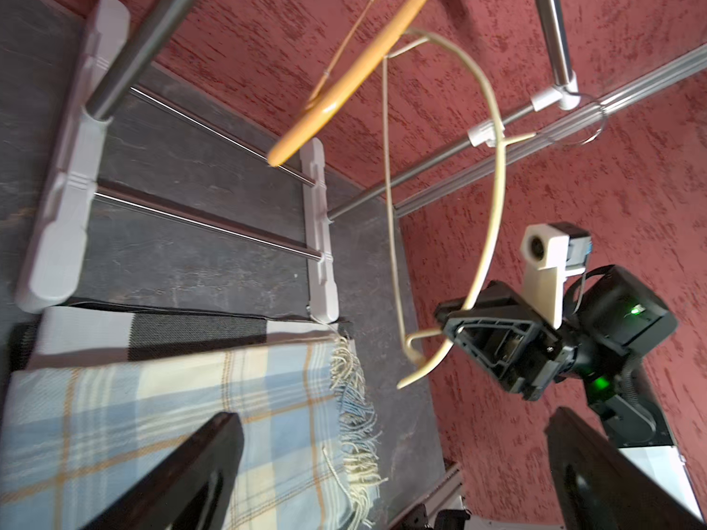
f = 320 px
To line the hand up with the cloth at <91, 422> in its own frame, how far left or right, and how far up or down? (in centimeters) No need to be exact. left: 28 cm, then down: 18 cm
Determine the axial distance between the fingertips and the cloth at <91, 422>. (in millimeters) approximately 131 mm
